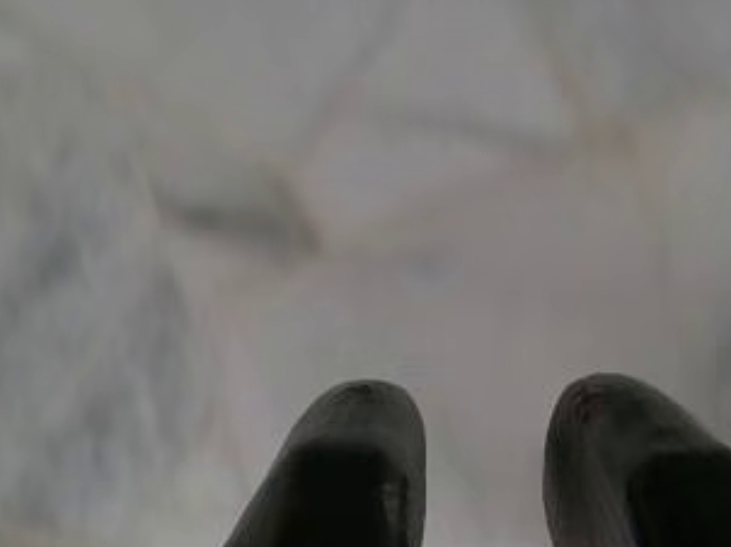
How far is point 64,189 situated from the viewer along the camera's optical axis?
715 millimetres

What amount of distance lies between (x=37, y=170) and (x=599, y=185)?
39.7 cm

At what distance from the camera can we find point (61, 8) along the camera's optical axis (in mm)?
768

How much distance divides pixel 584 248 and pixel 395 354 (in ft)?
0.478

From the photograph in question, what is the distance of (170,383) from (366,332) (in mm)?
140

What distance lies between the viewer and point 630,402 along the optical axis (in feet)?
0.306

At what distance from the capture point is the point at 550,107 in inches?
26.32

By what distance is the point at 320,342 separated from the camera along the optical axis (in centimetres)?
67.3

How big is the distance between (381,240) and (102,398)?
0.221 meters

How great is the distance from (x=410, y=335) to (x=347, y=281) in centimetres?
5.6

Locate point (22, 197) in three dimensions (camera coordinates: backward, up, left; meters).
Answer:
(-0.721, 0.054, 0.244)

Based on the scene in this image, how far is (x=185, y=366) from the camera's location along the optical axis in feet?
2.238

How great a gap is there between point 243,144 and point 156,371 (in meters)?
0.169

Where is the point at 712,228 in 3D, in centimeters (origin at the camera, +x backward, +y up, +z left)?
(-64.7, 3.0, -23.1)

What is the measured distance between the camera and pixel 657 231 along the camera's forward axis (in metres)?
0.652

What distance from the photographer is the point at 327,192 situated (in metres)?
0.683

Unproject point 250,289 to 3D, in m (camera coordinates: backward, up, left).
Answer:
(-0.682, -0.012, 0.078)

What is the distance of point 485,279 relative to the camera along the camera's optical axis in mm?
663
